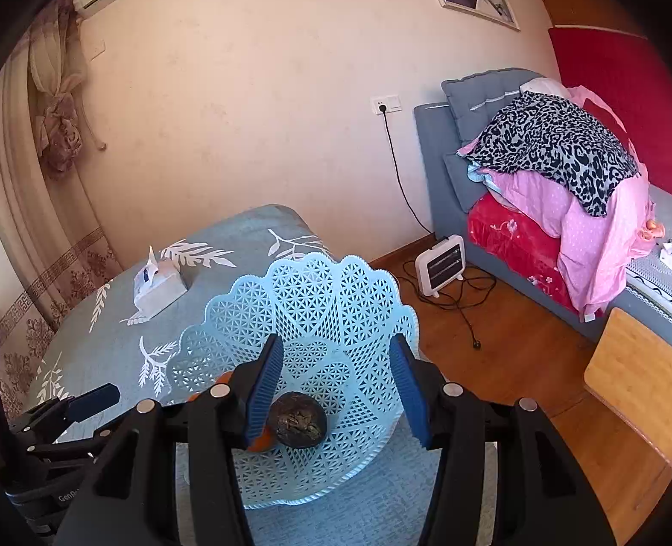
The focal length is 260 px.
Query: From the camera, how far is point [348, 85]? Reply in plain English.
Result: About 104.4cm.
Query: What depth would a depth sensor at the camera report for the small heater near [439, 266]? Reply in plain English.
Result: Estimated at 122.9cm.
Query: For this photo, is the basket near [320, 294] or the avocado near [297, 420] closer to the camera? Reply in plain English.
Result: The avocado, I think.
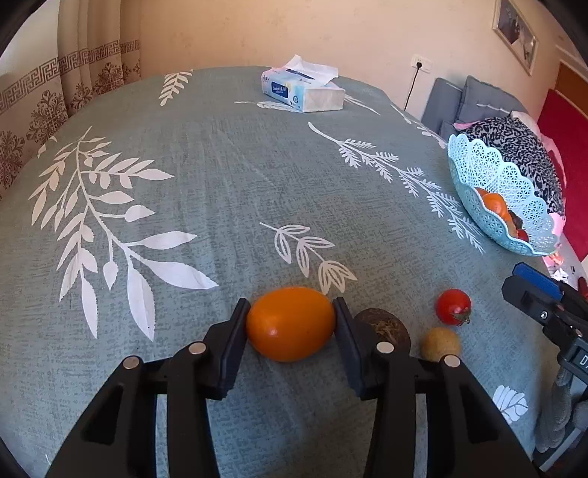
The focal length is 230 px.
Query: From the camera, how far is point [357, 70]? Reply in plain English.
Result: About 98.1cm.
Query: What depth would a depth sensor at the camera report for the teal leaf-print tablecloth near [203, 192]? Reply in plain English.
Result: Estimated at 18.2cm.
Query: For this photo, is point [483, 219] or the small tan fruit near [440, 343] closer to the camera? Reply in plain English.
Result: The small tan fruit near [440, 343], I think.
